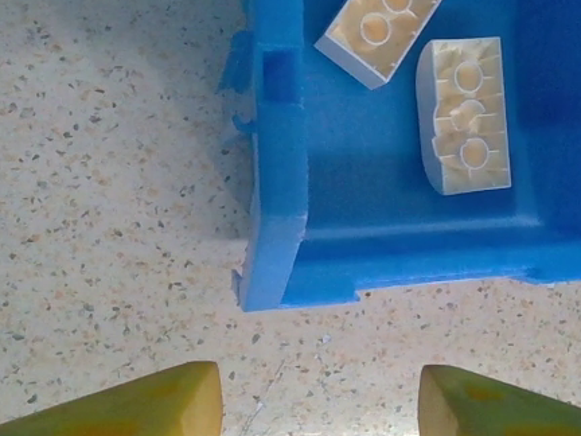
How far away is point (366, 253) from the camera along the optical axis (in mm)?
184

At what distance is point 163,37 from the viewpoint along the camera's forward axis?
0.21m

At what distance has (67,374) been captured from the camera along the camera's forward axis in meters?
0.22

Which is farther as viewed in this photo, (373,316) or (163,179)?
(373,316)

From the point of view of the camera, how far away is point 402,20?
206 millimetres

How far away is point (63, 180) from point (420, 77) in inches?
6.05

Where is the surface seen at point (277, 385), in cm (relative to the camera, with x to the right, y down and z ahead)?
(-0.5, 7.4, 23.4)

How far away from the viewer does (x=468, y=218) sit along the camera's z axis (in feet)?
0.78

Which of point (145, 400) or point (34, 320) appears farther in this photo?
point (34, 320)

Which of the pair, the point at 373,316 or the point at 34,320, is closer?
the point at 34,320

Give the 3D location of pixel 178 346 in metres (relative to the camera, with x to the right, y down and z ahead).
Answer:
(-0.047, 0.054, 0.224)

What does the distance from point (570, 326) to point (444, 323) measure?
0.07 metres

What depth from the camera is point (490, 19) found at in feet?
0.78

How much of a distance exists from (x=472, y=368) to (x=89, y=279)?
18.0 cm

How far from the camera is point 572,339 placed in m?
0.26

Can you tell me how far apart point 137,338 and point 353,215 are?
104mm

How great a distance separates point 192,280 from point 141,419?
0.15 metres

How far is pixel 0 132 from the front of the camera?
0.20 meters

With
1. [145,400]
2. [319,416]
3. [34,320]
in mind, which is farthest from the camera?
[319,416]

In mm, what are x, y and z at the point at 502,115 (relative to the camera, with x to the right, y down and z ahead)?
(90, -44, 217)

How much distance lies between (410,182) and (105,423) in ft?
0.61

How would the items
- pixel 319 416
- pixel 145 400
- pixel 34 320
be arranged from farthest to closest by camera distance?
pixel 319 416 → pixel 34 320 → pixel 145 400

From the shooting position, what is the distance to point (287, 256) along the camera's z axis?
0.443 feet
